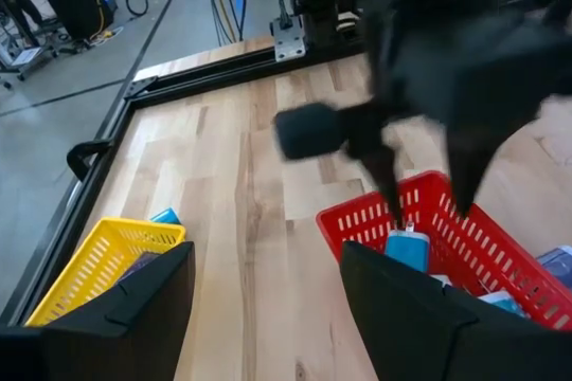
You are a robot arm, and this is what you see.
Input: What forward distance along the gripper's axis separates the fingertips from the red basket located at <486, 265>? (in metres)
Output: 0.118
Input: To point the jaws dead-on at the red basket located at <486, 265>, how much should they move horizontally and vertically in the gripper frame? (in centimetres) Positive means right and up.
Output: [+16.8, -7.7]
